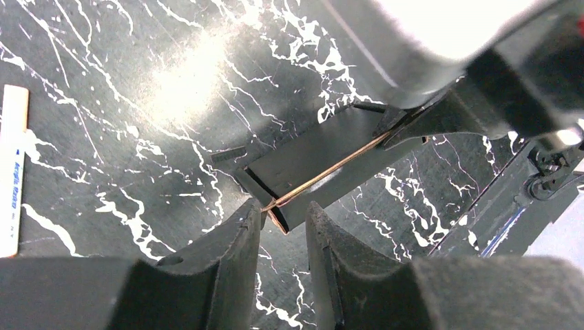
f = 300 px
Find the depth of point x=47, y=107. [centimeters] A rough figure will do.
around 21 centimeters
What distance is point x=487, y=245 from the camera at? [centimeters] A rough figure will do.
around 38 centimeters
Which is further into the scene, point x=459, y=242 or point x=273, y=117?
point x=459, y=242
